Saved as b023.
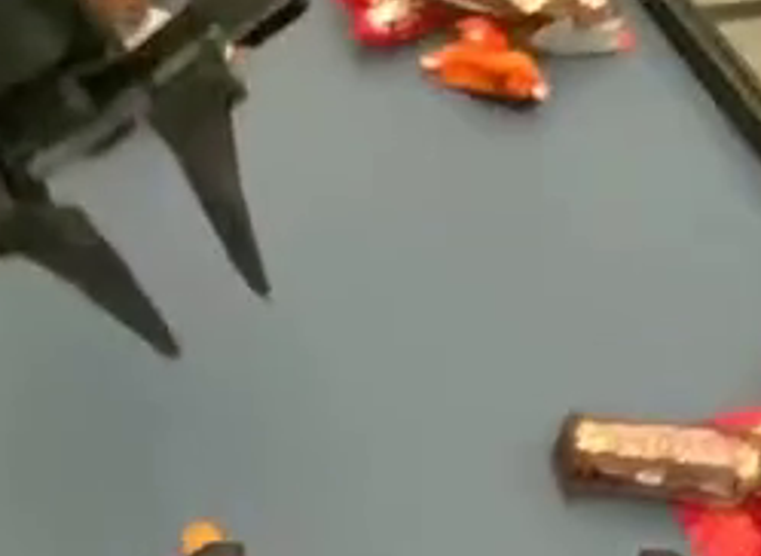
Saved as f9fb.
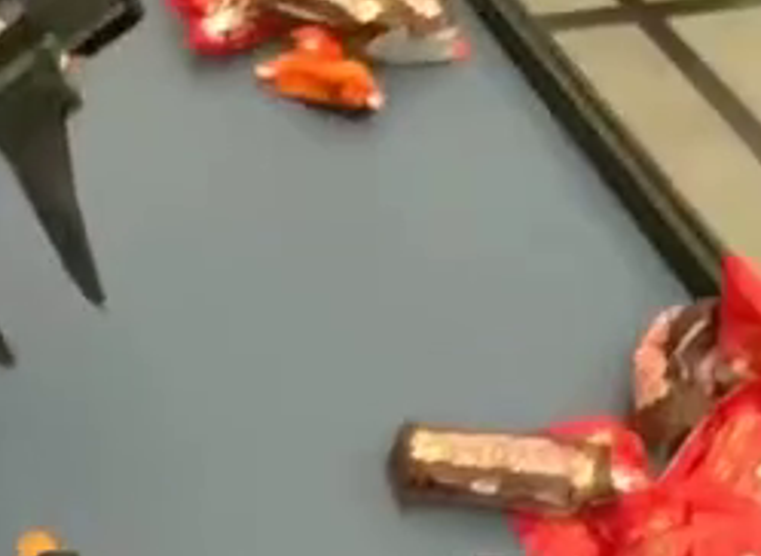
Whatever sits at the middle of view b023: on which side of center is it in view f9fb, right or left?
Left
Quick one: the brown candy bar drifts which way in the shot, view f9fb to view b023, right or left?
Right
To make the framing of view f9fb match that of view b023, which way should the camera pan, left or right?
Left
